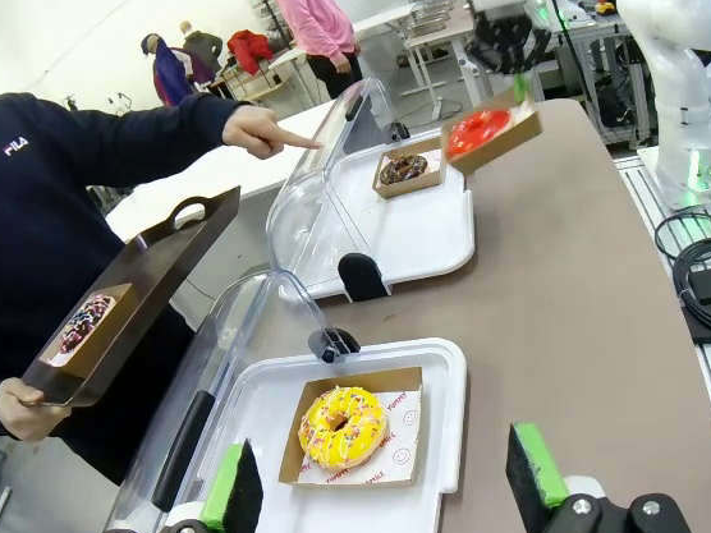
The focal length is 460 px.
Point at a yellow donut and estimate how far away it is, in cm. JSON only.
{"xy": [343, 426], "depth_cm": 47.3}
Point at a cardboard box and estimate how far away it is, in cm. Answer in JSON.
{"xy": [400, 381], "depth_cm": 48.9}
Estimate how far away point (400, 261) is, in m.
0.665
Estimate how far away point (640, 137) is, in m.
2.020
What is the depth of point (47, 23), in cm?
304.8
